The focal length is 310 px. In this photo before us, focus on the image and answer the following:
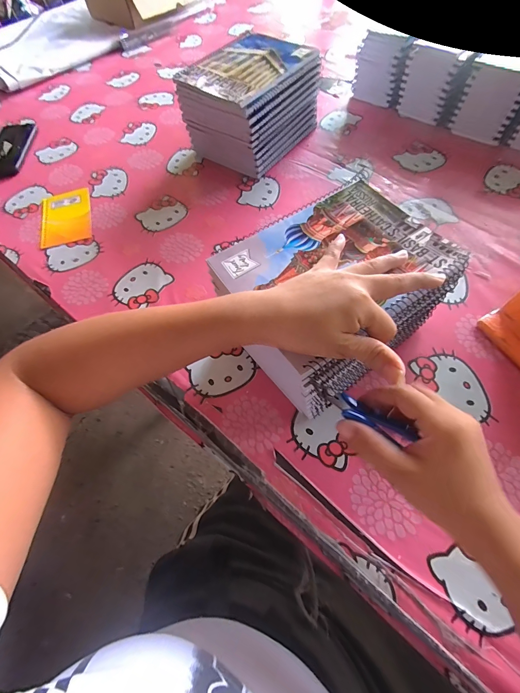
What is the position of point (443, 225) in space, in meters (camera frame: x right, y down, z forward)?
(0.275, -0.182, 0.467)

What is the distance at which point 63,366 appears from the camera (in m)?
0.23

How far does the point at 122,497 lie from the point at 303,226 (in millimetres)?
1197

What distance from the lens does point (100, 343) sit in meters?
0.23

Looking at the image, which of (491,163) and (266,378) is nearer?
(266,378)

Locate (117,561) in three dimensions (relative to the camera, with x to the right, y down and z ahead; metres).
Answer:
(-0.480, 0.723, 1.046)

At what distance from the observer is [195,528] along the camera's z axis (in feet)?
1.48

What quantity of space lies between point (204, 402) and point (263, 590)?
0.22 m

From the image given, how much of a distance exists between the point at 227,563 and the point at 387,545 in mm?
191

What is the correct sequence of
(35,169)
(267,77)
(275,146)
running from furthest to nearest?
(35,169)
(275,146)
(267,77)

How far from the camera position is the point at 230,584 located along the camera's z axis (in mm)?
345

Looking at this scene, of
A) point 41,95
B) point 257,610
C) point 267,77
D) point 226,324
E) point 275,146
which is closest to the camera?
point 226,324

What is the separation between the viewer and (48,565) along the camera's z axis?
100.6 cm

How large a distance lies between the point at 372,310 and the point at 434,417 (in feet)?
0.28

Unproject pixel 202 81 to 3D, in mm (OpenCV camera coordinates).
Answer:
(-88, -411, 482)

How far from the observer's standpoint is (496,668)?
0.793 ft

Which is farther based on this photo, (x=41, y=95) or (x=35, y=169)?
(x=41, y=95)

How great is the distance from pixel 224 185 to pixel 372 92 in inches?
14.54

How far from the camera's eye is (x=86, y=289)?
0.45 metres

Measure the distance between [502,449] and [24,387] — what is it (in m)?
0.43

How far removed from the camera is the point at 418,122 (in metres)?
0.59

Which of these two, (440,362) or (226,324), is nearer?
(226,324)

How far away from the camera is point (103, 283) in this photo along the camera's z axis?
0.45 m
